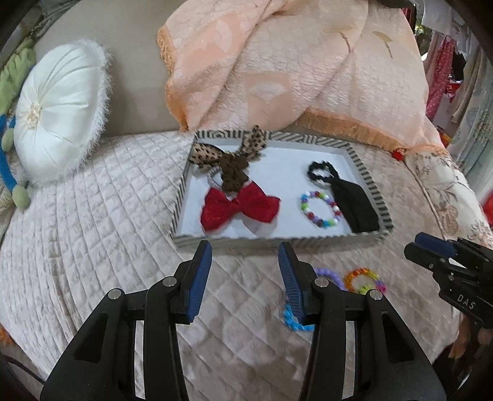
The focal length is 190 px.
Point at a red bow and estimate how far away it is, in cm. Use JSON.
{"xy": [250, 201], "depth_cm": 26.2}
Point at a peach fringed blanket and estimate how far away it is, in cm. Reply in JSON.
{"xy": [336, 67], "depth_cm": 29.4}
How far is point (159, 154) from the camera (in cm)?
36.1
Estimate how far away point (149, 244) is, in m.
0.237
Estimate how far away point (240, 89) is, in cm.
36.0
